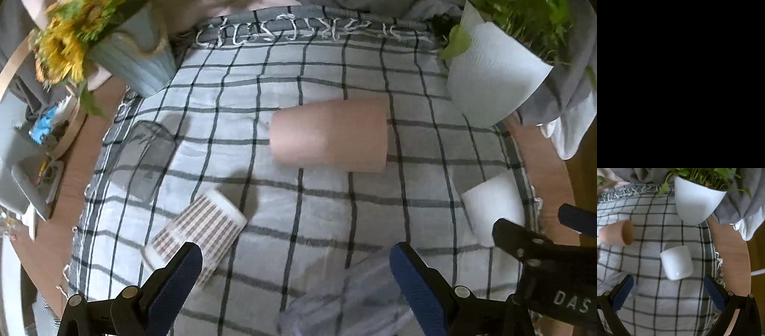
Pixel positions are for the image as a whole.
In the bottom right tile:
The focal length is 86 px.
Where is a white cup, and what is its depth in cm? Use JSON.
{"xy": [677, 262], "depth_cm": 17.1}
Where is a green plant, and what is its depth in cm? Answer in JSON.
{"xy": [696, 200], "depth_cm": 16.6}
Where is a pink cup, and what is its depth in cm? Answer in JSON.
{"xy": [615, 234], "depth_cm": 18.9}
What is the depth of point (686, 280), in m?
0.22
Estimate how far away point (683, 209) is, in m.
0.22
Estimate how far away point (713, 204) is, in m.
0.17
